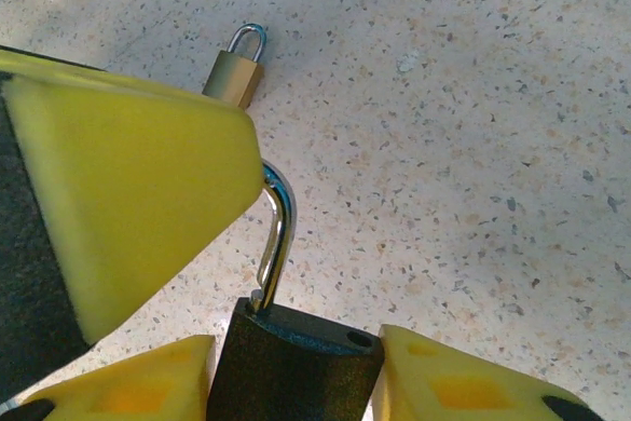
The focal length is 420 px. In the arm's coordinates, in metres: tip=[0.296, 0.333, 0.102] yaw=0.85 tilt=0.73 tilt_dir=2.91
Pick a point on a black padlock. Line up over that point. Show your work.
Black padlock: pixel (291, 392)
Where the gripper would land: (293, 353)
Offset right in the image ~ 0.002 m
Offset up in the image ~ -0.006 m
Image right, in the arm's axes = (cos(yaw), sin(yaw)) = (cos(0.85), sin(0.85)) = (0.660, 0.751)
Image up, in the arm's axes = (-sin(yaw), cos(yaw)) = (-0.751, 0.660)
Move = offset right * image right + offset up * image up = 0.002 * (0.660, 0.751) + (-0.006) * (-0.751, 0.660) = (0.006, -0.002) m
Target = tip + move = (0.296, 0.333) + (0.006, -0.002) = (0.302, 0.331) m
Length of the move = sqrt(0.006**2 + (-0.002)**2) = 0.006 m
Lined up already (within 0.02 m)? 0.006 < 0.02, so yes
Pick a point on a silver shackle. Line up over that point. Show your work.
Silver shackle: pixel (277, 236)
Where the gripper would land: (293, 353)
Offset right in the image ~ 0.001 m
Offset up in the image ~ 0.025 m
Image right, in the arm's axes = (cos(yaw), sin(yaw)) = (cos(0.85), sin(0.85)) = (0.660, 0.751)
Image up, in the arm's axes = (-sin(yaw), cos(yaw)) = (-0.751, 0.660)
Move = offset right * image right + offset up * image up = 0.001 * (0.660, 0.751) + 0.025 * (-0.751, 0.660) = (-0.018, 0.017) m
Target = tip + move = (0.296, 0.333) + (-0.018, 0.017) = (0.278, 0.350) m
Length of the move = sqrt((-0.018)**2 + 0.017**2) = 0.025 m
Lined up already (within 0.02 m)? 0.025 >= 0.02, so no
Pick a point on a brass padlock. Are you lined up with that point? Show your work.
Brass padlock: pixel (234, 75)
Where the gripper would land: (293, 353)
Offset right in the image ~ -0.061 m
Offset up in the image ~ 0.112 m
Image right, in the arm's axes = (cos(yaw), sin(yaw)) = (cos(0.85), sin(0.85)) = (0.660, 0.751)
Image up, in the arm's axes = (-sin(yaw), cos(yaw)) = (-0.751, 0.660)
Move = offset right * image right + offset up * image up = -0.061 * (0.660, 0.751) + 0.112 * (-0.751, 0.660) = (-0.124, 0.028) m
Target = tip + move = (0.296, 0.333) + (-0.124, 0.028) = (0.172, 0.361) m
Length of the move = sqrt((-0.124)**2 + 0.028**2) = 0.127 m
Lined up (within 0.02 m)? 0.127 >= 0.02, so no
